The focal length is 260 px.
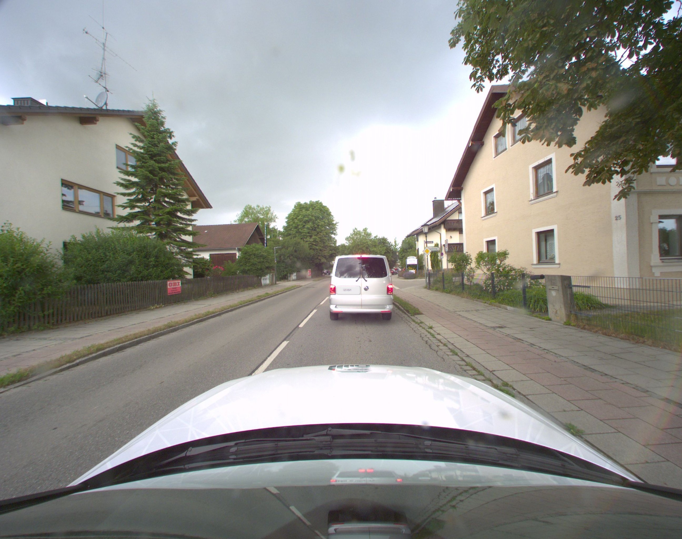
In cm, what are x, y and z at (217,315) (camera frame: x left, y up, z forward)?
(440, -160, 874)

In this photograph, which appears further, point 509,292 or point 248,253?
point 248,253

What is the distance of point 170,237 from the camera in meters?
12.4

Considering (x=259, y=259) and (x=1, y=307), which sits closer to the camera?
(x=1, y=307)

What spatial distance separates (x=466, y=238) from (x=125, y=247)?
18.1 metres

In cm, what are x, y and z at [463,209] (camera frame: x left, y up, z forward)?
(-788, 383, 1706)

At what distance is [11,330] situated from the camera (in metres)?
5.80

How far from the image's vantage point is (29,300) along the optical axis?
6.03 meters

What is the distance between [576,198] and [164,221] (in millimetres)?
16924

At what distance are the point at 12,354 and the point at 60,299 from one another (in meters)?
2.71

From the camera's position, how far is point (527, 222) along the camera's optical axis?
11558 mm

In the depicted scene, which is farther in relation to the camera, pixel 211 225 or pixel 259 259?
pixel 211 225

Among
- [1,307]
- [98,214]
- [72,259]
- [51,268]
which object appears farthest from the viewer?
[98,214]

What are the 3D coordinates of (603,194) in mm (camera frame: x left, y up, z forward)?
(-8365, 2332, 8264)

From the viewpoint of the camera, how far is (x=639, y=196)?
305 inches

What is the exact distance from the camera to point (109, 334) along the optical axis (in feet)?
19.7

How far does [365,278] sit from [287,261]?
88.4ft

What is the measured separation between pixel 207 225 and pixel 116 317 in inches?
1441

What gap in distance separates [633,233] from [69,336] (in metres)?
15.4

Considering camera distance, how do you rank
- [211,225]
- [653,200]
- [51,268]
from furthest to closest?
1. [211,225]
2. [653,200]
3. [51,268]

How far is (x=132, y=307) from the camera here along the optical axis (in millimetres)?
8997

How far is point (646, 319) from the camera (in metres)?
5.85

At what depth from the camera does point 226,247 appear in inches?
1377
